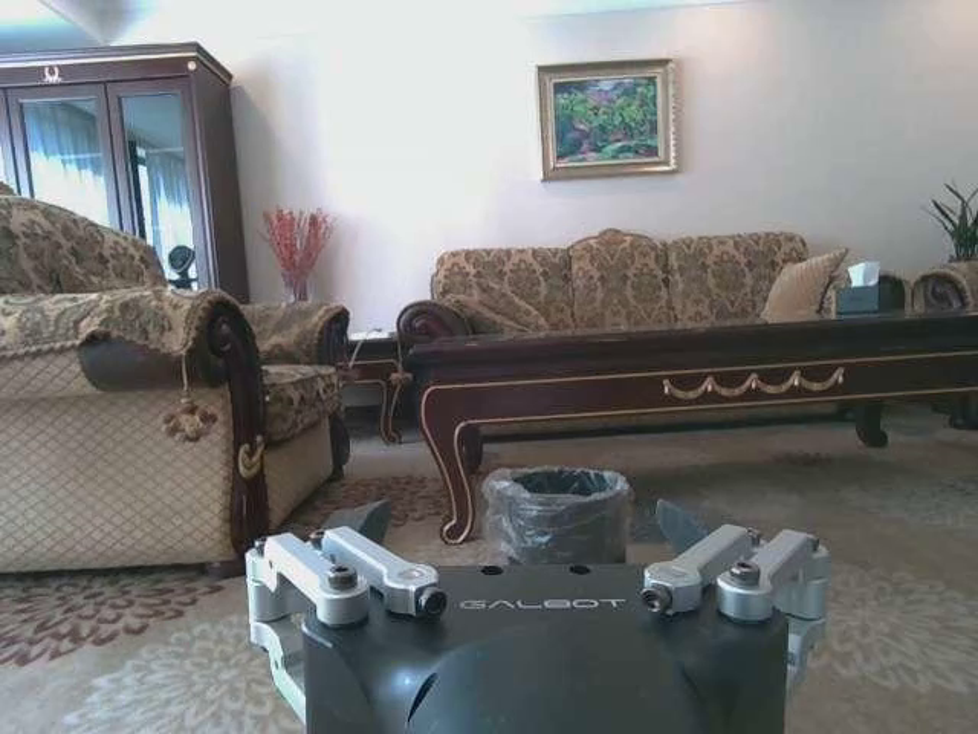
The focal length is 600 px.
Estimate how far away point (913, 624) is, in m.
1.025
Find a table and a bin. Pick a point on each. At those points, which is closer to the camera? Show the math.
Table: at (688, 375), depth ≈ 148.1 cm
Bin: at (557, 514), depth ≈ 95.8 cm
Depths: 95.8 < 148.1
Closer to the camera: bin
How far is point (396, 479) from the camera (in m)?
2.187
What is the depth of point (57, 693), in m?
0.971
